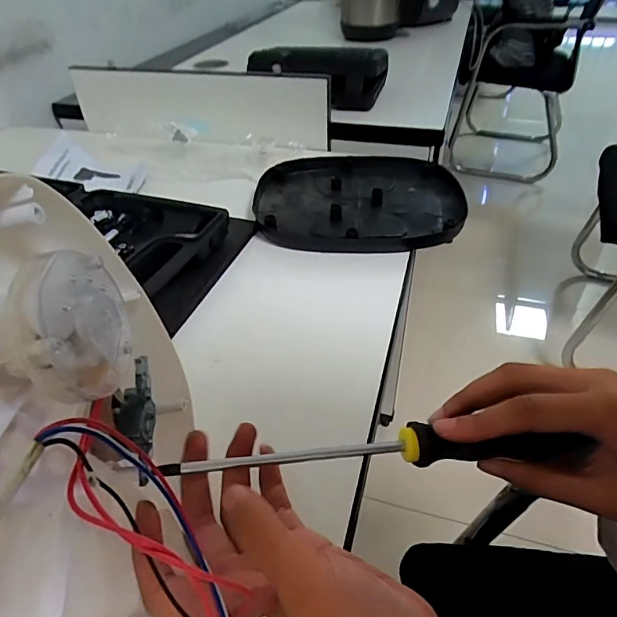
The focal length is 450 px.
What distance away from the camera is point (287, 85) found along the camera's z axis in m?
0.598

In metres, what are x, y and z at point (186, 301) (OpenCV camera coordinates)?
(-0.101, -0.006, 0.373)

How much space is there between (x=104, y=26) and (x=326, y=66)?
0.558 m

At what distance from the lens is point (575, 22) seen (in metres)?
1.960

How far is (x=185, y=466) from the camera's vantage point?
21.2cm

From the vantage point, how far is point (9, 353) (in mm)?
131

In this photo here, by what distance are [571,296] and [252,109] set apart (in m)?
1.338

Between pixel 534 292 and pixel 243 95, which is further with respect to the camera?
pixel 534 292

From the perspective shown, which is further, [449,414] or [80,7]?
[80,7]

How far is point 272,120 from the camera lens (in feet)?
2.169

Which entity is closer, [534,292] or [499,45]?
[499,45]

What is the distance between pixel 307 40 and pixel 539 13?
1070 millimetres

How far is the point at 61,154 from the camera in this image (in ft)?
1.787

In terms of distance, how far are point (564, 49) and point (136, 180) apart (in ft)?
7.283

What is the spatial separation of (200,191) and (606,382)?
1.600 feet

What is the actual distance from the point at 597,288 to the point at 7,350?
67.36 inches

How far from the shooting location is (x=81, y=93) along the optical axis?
0.669 meters

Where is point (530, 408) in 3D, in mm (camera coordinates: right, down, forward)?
(103, 46, 209)

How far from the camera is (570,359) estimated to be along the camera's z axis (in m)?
1.147

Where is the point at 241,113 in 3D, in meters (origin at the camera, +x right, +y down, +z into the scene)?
(-0.099, -0.288, 0.661)

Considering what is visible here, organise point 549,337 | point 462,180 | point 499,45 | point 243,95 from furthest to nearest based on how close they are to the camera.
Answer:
point 462,180, point 499,45, point 549,337, point 243,95

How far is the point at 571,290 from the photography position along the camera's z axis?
153.2 centimetres

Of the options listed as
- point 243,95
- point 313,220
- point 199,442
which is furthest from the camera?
point 243,95
